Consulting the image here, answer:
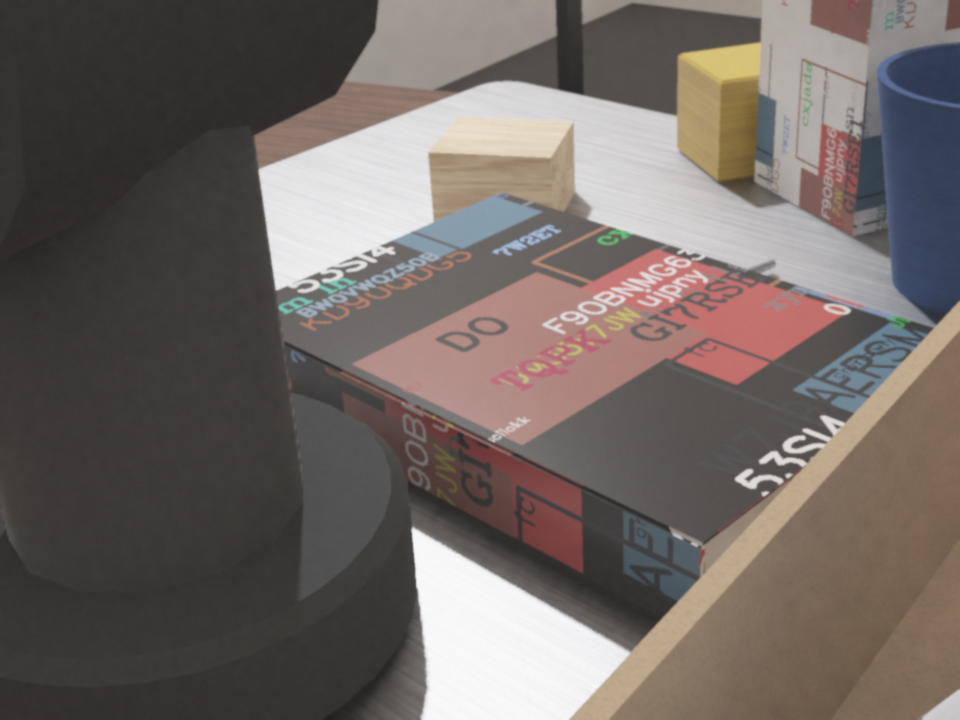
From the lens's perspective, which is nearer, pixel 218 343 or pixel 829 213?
pixel 218 343

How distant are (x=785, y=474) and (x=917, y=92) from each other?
0.21 m

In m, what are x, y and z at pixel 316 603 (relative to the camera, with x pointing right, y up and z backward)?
(-0.036, -0.053, -0.292)

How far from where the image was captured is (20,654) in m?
0.28

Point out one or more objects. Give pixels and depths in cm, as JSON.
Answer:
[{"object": "block", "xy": [502, 163], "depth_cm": 53.8}]

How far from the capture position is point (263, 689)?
0.29m

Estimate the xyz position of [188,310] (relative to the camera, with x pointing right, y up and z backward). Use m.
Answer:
(-0.059, 0.010, -0.272)

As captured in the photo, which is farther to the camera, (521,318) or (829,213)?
(829,213)

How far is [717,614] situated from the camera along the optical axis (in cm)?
22.3

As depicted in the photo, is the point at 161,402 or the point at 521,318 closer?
the point at 161,402

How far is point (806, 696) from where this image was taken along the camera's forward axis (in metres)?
0.28

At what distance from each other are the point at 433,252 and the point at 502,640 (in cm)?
17.6

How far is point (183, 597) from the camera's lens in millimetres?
294

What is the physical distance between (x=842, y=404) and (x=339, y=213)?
277 mm

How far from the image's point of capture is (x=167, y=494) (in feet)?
0.94

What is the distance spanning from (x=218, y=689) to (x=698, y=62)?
393 millimetres

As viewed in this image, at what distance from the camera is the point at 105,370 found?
0.27m

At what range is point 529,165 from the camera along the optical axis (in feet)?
1.75
